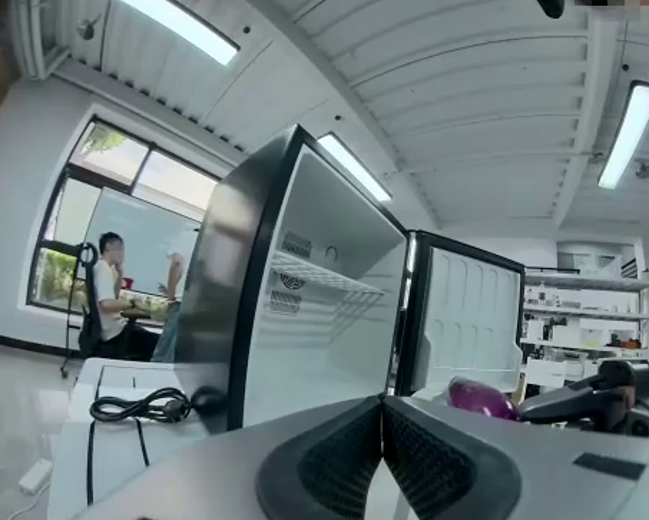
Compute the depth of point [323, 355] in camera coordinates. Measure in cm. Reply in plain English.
Seen from the camera, point [323, 355] lies at a depth of 61.5 cm.
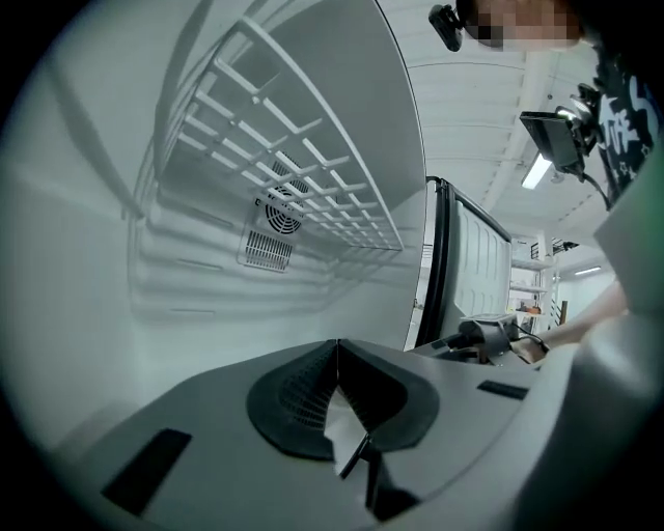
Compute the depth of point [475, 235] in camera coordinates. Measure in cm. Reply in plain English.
Seen from the camera, point [475, 235] lies at a depth of 32.1 cm.
